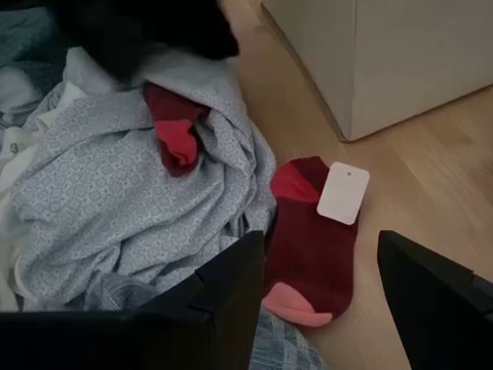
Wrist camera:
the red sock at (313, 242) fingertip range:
0.169 metres.
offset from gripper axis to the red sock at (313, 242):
0.011 metres to the right; 0.084 metres down.
